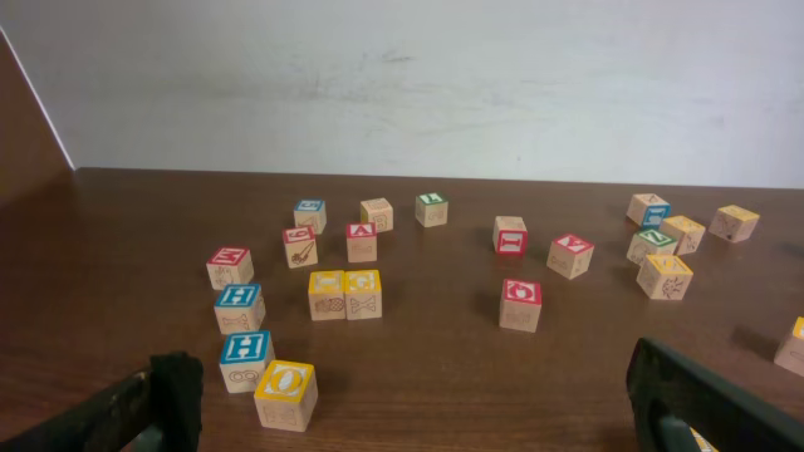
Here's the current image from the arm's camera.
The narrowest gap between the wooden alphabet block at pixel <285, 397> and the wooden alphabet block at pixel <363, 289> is 0.081 m.
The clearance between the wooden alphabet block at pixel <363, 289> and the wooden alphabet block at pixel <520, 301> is 0.102 m.
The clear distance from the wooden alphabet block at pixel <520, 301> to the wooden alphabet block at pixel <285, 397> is 0.163 m.
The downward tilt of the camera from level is 29 deg.
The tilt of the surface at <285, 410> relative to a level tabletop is 90 deg.
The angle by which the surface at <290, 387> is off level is 3 deg.
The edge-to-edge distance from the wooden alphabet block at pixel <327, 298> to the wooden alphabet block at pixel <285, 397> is 0.077 m.
